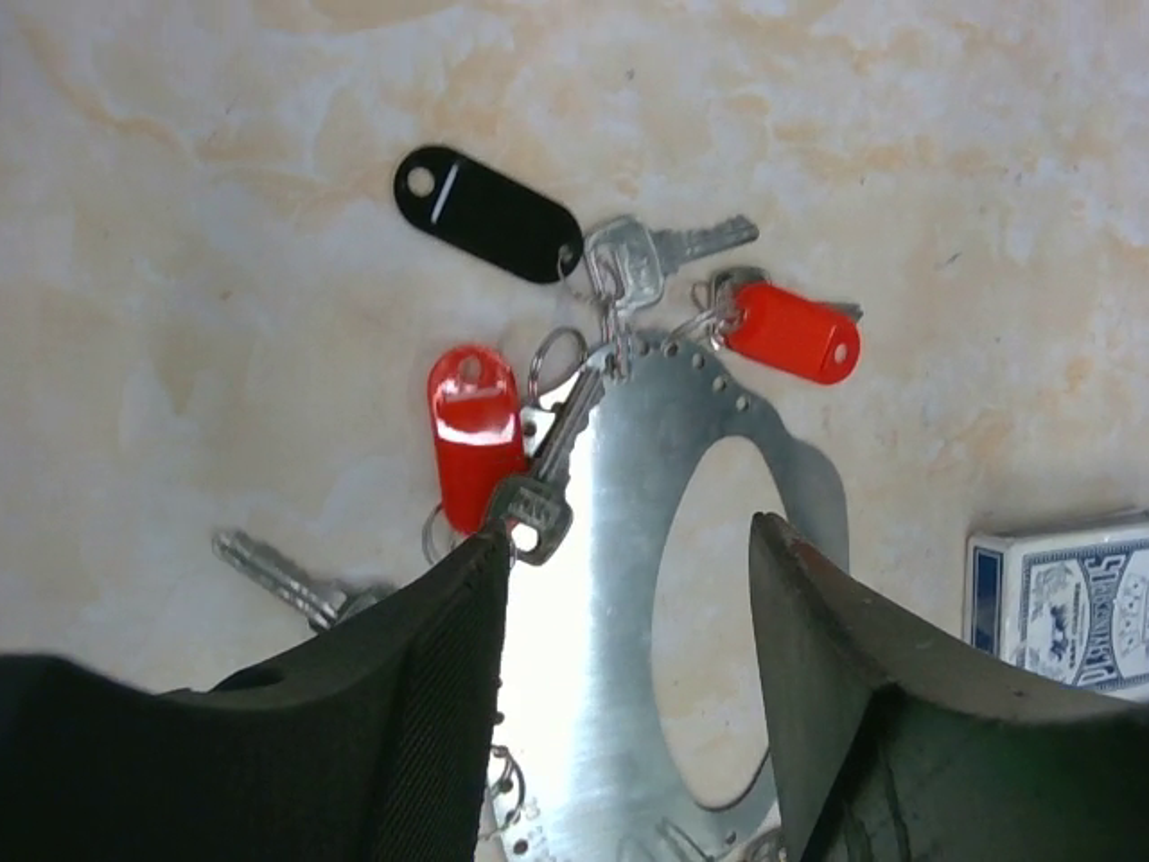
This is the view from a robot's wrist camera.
If the red tag located at (x=798, y=336) tows the red-tagged key located at (x=471, y=387) behind it, which way is the pair heading in the image, right or left?
(A) right (B) left
A
If the left half of the photo were blacked out, could you still see the red tag located at (x=798, y=336)?
(A) no (B) yes
B
